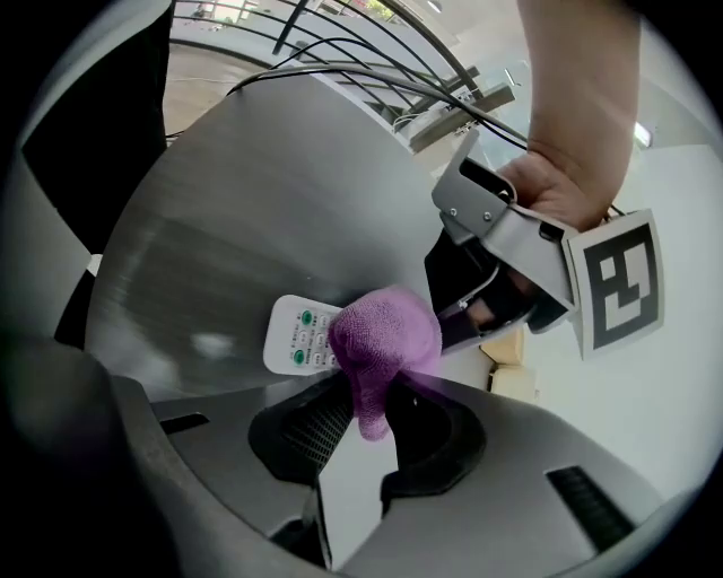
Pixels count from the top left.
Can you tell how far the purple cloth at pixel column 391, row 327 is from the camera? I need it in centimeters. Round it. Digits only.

9

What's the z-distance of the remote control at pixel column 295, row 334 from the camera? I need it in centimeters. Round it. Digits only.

12

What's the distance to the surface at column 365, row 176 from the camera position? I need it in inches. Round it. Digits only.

8

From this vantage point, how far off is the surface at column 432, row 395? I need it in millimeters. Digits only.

65

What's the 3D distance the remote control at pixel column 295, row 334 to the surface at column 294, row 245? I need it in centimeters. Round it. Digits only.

7

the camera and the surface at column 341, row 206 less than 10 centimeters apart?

nope

